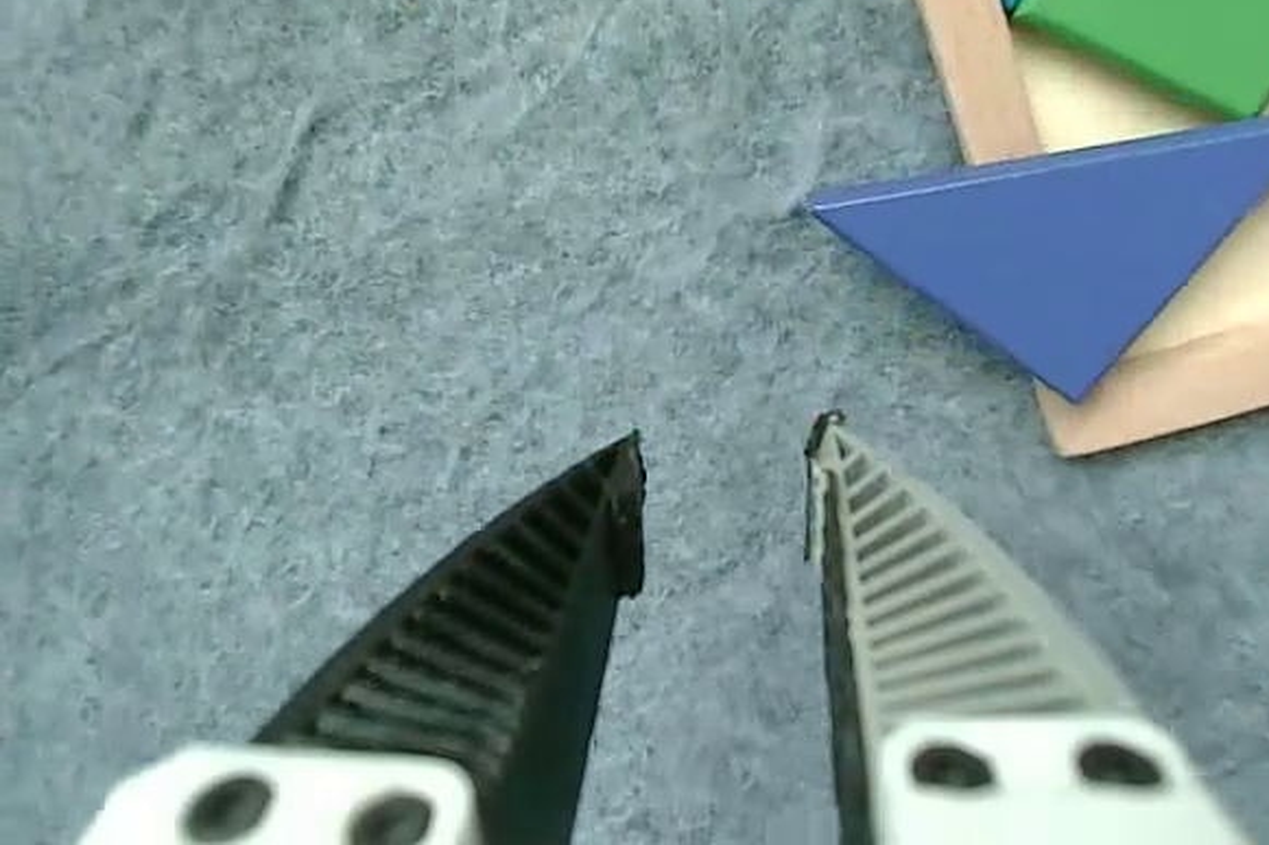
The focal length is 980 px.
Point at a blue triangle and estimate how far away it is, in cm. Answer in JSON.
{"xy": [1056, 254], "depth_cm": 13.4}
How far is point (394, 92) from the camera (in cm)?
15.6
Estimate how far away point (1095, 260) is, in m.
0.133
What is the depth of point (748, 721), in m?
0.175
